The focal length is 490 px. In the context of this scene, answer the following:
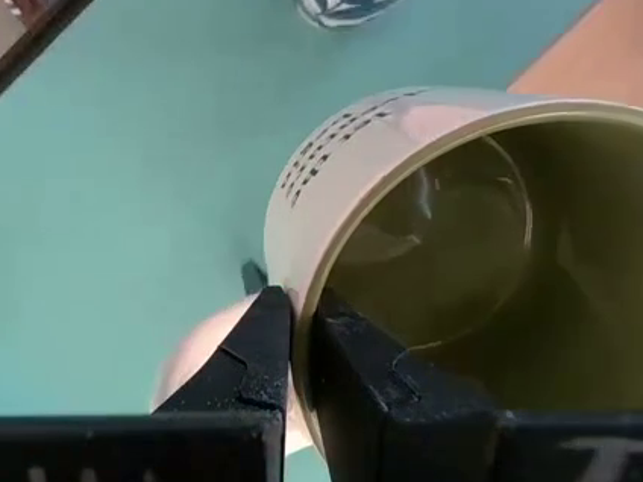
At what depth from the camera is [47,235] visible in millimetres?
334

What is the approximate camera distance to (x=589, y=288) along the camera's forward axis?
0.146m

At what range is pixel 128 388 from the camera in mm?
357

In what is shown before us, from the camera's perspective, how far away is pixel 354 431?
0.074m

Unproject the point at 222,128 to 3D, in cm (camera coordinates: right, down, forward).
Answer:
(-7.3, -8.2, 34.9)

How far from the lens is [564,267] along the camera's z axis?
0.153 m

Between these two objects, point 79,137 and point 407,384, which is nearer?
point 407,384

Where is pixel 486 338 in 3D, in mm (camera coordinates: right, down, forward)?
(51, 31, 164)

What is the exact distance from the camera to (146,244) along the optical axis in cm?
34.8

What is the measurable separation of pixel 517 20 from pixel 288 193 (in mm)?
329

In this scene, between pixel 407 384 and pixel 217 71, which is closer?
pixel 407 384

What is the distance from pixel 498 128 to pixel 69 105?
32.8cm

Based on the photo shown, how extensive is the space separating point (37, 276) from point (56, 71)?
148mm

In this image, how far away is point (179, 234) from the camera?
35.2 centimetres

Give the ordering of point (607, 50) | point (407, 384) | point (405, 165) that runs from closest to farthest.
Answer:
point (407, 384)
point (405, 165)
point (607, 50)

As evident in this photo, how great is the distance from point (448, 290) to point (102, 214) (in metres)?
0.269

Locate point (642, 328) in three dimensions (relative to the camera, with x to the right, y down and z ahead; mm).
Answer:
(78, 21, 131)

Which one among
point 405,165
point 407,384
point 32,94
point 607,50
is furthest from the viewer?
point 32,94

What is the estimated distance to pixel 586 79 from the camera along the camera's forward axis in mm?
240

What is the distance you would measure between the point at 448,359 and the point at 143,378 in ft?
0.889

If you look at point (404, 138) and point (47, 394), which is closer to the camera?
point (404, 138)

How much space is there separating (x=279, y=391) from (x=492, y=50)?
37.7 centimetres

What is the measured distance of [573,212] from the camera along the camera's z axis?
0.473 feet
